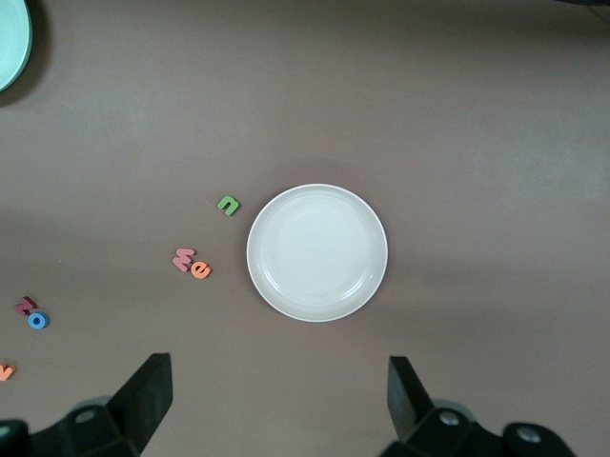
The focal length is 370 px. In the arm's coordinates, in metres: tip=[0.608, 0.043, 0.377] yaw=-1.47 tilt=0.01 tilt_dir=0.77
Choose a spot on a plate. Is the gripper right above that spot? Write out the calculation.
Plate: at (316, 249)
Where the gripper would land: (298, 243)
Error right in the image: about 0.026 m
Error up in the image: about -0.011 m
Image right, in the arm's axes = (cos(yaw), sin(yaw)) = (cos(-1.47), sin(-1.47)) = (0.101, -0.995)
Image up, in the arm's axes = (-sin(yaw), cos(yaw)) = (0.995, 0.101)
Move = error right * image right + error up * image up = 0.026 * (0.101, -0.995) + (-0.011) * (0.995, 0.101) = (-0.008, -0.027) m
Target = tip + move = (0.608, 0.043) + (-0.008, -0.027) = (0.600, 0.016) m
Distance to move = sqrt((-0.008)^2 + (-0.027)^2) = 0.028 m
Lined up (within 0.02 m)? 0.028 >= 0.02, so no
